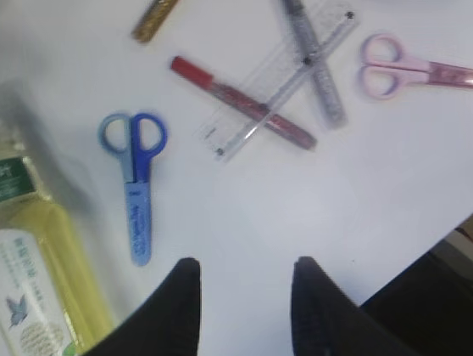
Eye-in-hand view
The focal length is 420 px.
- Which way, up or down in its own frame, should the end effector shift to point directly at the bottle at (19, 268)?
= down
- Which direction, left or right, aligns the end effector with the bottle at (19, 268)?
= left
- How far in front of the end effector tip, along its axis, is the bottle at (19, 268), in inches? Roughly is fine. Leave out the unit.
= 5
